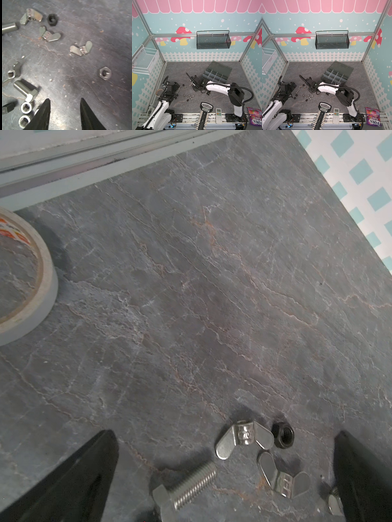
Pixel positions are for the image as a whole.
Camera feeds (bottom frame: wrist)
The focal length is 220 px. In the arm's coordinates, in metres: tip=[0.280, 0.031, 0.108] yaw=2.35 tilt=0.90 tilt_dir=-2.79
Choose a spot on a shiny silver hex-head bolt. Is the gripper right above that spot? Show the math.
Shiny silver hex-head bolt: pixel (186, 484)
Spot straight below the gripper: (161, 424)
Error right in the picture ~ 0.019 m
Error up in the picture ~ -0.038 m
Picture right, in the arm's axes = (cos(yaw), sin(yaw)) = (cos(2.35), sin(2.35)) = (-0.703, 0.711)
Picture up, in the arm's axes = (-sin(yaw), cos(yaw)) = (-0.711, -0.703)
Move = error right * picture right + error up * picture up = 0.019 * (-0.703, 0.711) + (-0.038) * (-0.711, -0.703) = (0.014, 0.040) m
Goal = tip + move = (0.280, 0.031) + (0.014, 0.040) = (0.294, 0.071) m
Length of the move = sqrt(0.014**2 + 0.040**2) = 0.042 m
Lined up (within 0.02 m)? 0.042 >= 0.02, so no
